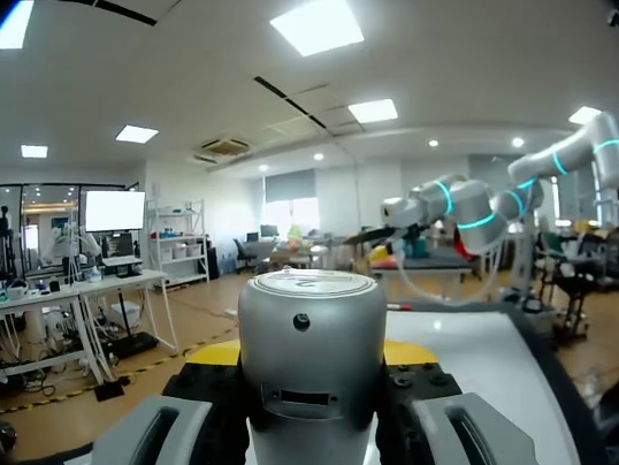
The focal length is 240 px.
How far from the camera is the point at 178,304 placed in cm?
321.1

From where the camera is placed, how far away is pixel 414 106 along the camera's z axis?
2.809m

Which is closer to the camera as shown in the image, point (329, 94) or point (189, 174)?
point (329, 94)

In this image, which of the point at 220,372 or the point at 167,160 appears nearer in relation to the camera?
the point at 220,372

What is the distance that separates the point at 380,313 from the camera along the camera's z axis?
7.5cm

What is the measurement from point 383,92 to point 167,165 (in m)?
4.341

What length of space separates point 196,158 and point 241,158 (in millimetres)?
966

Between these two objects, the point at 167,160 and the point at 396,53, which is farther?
the point at 167,160

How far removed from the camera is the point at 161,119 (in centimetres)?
261.1

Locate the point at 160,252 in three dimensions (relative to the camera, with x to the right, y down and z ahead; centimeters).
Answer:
(-272.1, 35.3, 384.7)

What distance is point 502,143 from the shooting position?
333.1cm

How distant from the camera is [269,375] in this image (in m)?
0.068

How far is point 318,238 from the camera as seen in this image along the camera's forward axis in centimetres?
527.1

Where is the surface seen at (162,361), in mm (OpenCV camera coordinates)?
(-1248, 1079, 1569)

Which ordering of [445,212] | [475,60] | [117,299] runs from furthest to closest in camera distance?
[117,299]
[475,60]
[445,212]

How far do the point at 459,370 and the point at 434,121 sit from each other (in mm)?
3849

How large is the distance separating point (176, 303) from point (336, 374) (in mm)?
3946

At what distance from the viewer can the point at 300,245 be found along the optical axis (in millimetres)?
2503

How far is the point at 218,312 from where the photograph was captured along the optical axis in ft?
9.595

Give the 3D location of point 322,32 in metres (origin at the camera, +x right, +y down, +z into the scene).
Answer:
(0.091, -1.602, 1.465)

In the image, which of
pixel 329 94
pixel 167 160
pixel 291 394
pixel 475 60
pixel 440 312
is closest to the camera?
pixel 291 394

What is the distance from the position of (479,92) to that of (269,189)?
490.2cm

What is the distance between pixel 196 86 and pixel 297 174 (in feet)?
11.929
